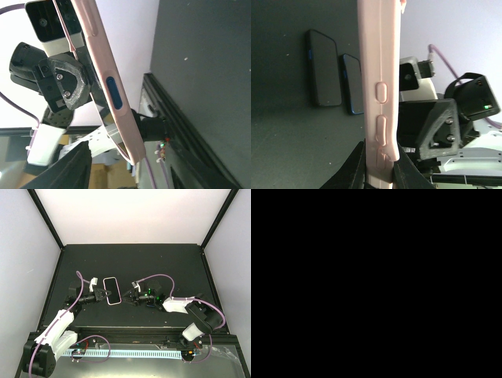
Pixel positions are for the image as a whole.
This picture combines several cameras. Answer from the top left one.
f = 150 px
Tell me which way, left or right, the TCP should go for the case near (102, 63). The answer is left.
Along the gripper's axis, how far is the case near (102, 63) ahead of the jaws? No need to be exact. Roughly 0.01 m.
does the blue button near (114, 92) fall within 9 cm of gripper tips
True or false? true
